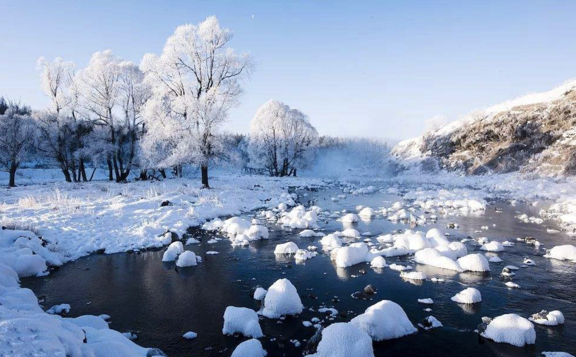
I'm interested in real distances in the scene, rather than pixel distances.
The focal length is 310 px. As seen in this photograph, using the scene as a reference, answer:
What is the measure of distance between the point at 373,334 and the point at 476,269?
4.80m

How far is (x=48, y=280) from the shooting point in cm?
857

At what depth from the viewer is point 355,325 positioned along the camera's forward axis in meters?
5.46

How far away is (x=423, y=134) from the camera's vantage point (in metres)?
73.2

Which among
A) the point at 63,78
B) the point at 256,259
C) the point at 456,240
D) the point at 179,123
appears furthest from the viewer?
the point at 63,78

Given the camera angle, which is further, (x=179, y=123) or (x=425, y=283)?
(x=179, y=123)

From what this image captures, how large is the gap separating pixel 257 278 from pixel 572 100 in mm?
48251

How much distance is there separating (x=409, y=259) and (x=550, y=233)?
7.46 meters

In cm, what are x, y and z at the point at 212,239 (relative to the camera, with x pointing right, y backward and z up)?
(-303, -1260, -246)

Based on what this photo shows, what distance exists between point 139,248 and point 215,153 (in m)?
12.6

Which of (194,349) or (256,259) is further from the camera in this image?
(256,259)

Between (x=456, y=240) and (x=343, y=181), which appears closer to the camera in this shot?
(x=456, y=240)

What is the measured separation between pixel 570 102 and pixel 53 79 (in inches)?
2221

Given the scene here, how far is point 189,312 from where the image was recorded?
678cm

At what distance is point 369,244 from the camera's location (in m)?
11.6

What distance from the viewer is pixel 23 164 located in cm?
4631

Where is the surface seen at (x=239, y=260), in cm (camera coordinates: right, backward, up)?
(-158, -1012, -265)

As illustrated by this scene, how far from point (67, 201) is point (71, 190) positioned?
657cm

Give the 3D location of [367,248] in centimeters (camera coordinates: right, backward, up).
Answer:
(274, -1079, -241)

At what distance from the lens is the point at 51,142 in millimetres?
28453

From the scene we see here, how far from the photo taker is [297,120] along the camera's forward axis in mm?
47969

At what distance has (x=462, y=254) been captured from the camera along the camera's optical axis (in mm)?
9898

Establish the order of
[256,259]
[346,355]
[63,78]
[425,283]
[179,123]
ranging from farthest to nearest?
[63,78] → [179,123] → [256,259] → [425,283] → [346,355]
